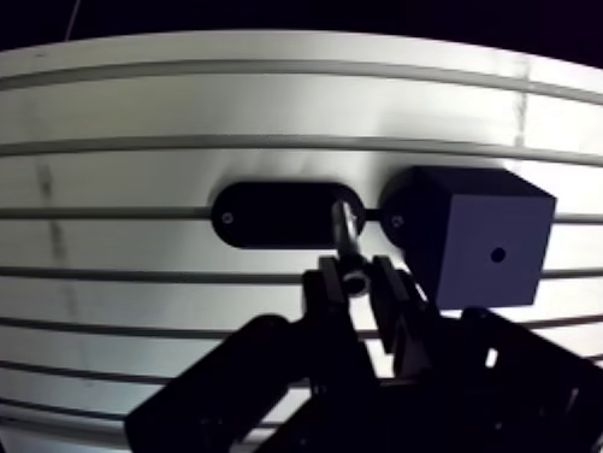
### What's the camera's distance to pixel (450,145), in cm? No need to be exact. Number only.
32

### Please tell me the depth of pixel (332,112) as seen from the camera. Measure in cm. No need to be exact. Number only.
30

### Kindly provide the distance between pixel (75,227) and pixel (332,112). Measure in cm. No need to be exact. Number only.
20

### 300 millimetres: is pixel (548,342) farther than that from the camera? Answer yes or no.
no

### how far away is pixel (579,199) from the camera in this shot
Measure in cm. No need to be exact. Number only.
33

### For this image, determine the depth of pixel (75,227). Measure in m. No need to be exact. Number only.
0.31

